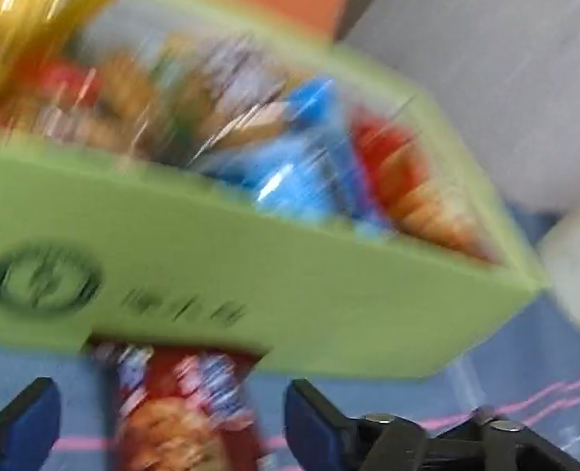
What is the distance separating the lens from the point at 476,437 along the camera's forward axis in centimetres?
10.0

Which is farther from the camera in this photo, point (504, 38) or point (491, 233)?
point (504, 38)

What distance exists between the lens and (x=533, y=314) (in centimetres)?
49.4

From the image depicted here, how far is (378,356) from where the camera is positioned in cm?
27.4

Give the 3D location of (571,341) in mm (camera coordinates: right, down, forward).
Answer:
(281, 99, 521)

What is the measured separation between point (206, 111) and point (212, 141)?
1.2 centimetres

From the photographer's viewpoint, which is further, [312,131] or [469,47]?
[469,47]

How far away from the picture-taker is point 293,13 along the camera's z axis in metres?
0.690

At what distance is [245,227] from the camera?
0.173 m

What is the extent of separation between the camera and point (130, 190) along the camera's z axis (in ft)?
0.484

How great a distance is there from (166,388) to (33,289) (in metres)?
0.055

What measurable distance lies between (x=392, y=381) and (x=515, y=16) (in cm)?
73.6

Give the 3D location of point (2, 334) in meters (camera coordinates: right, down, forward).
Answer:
(-0.095, 0.033, 0.176)

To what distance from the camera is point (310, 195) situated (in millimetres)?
223

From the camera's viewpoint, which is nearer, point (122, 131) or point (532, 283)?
point (122, 131)

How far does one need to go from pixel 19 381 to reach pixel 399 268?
0.143 metres

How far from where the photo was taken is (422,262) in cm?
21.7

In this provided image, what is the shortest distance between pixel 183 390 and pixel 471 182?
0.702 feet

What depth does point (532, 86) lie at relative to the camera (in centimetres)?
79.0

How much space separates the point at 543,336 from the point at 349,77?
29.4cm

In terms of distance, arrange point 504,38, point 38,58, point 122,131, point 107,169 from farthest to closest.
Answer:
point 504,38 > point 122,131 > point 38,58 > point 107,169

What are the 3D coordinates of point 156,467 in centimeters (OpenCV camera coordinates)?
(-3.9, 7.1, 16.5)

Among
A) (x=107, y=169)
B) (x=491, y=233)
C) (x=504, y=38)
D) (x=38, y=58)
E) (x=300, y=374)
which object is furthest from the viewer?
(x=504, y=38)
